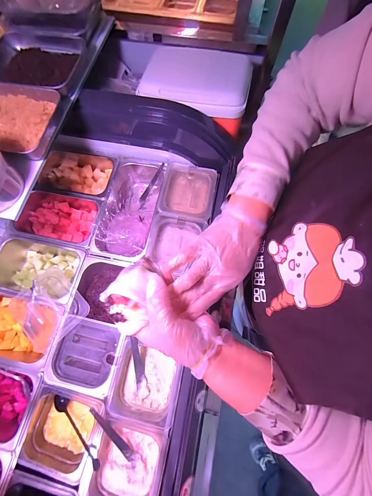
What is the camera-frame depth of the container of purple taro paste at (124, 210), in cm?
70.9
